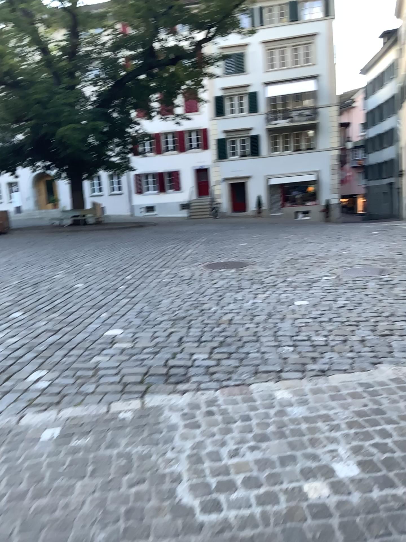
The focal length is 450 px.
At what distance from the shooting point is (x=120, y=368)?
11.2ft

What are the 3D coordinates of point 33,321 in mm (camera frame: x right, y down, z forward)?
(-1775, 598, 4738)

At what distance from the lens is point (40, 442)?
7.90 ft

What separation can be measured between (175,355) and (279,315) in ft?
4.57

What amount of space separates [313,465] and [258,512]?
404mm

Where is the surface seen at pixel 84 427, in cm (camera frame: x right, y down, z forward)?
(-67, 92, 255)

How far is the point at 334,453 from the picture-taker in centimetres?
217

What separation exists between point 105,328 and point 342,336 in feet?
7.37

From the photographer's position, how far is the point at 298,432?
2377 millimetres

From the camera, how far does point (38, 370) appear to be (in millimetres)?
3465

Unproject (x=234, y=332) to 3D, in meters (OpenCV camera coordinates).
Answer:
(0.30, 0.62, 4.16)

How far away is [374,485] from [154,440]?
3.57 feet

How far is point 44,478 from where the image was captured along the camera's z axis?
2.09m

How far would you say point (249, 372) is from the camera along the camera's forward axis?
10.6 ft

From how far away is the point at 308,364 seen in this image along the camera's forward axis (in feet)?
10.9

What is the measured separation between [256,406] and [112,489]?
3.36ft

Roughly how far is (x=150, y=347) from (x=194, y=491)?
200cm

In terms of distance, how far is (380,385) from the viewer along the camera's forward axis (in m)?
2.89
